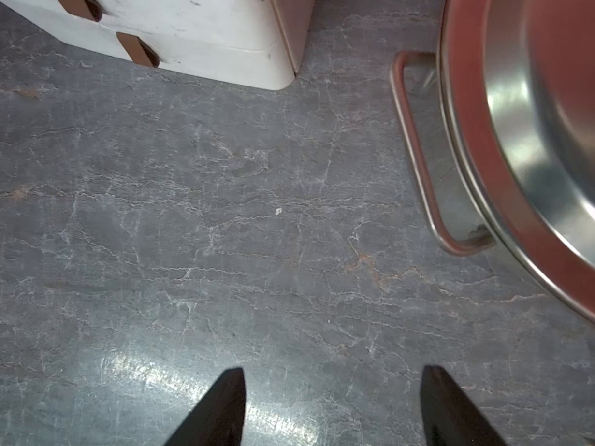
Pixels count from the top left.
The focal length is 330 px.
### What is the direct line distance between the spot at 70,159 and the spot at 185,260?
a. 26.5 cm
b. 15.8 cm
b.

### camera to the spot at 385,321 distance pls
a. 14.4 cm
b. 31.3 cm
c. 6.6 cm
b.

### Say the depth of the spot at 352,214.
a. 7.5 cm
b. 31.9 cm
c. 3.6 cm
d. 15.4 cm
b.

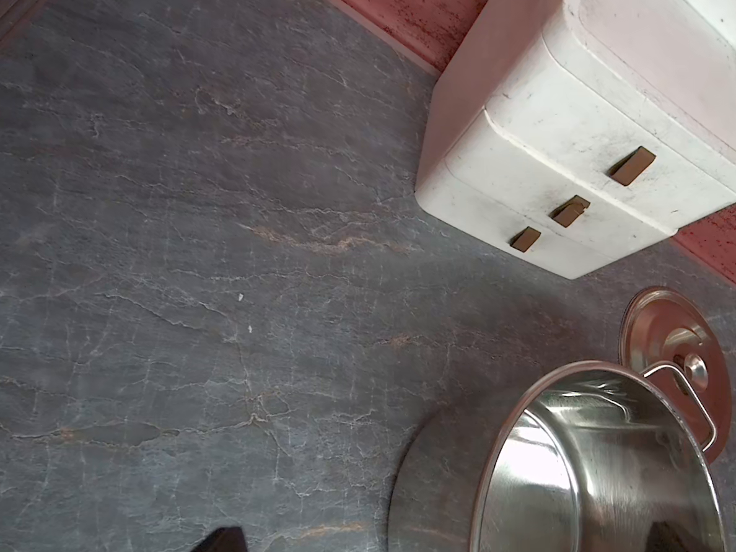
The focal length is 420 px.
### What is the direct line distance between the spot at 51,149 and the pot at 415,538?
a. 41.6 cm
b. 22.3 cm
a.

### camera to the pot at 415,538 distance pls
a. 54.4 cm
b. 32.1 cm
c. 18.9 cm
b.

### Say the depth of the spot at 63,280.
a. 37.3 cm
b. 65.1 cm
a.

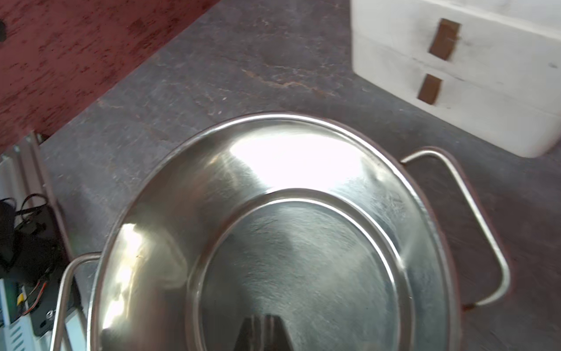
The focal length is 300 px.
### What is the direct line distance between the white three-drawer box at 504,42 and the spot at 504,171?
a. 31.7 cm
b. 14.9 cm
b.

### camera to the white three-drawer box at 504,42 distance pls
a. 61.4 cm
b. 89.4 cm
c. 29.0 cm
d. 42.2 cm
c.

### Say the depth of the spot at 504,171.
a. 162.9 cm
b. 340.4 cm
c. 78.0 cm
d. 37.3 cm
d.

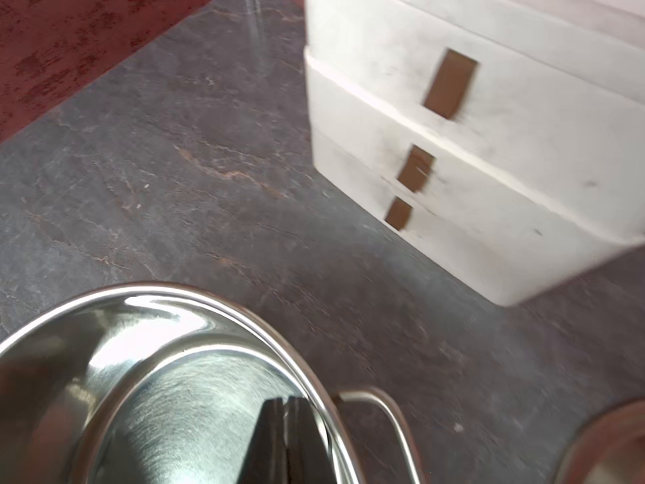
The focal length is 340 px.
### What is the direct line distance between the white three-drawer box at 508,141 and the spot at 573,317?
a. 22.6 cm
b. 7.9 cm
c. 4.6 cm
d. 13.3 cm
a.

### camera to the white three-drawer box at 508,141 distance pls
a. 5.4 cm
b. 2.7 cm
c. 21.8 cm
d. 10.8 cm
c.

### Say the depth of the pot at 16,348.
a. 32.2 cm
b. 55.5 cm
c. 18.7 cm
c.

